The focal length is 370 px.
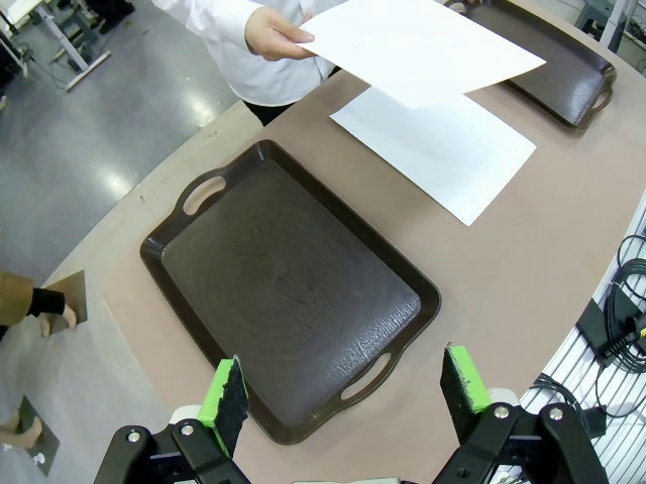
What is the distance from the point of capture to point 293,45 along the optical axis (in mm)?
422

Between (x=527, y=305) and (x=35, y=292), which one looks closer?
(x=527, y=305)

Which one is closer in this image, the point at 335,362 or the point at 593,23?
the point at 335,362

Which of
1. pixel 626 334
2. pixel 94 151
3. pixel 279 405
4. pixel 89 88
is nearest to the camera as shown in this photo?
pixel 279 405

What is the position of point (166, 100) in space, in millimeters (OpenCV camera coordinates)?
(-954, -896, 1979)

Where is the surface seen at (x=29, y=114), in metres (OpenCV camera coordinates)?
(-2.541, -1.151, 2.296)

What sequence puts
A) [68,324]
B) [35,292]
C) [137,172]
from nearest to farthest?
[35,292] < [68,324] < [137,172]

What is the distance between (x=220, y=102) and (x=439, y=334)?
72.56 inches

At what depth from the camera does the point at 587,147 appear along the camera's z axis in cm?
52.9

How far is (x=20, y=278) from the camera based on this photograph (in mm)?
1239

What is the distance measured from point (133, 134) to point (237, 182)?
1.741 meters

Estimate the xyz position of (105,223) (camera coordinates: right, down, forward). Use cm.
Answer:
(-113.7, -12.2, 169.1)

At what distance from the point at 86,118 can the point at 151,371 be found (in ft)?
7.786

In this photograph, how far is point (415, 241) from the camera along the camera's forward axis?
0.515m

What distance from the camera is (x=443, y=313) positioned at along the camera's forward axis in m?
0.473

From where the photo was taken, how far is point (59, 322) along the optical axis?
151.5 cm

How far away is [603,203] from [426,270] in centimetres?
35.0

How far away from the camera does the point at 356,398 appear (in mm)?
418

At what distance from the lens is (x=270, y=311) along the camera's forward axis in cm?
50.4

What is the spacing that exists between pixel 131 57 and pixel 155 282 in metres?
2.587

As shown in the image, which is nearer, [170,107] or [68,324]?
[68,324]

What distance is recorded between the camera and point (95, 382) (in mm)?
1373

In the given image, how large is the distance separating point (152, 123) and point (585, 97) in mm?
2092
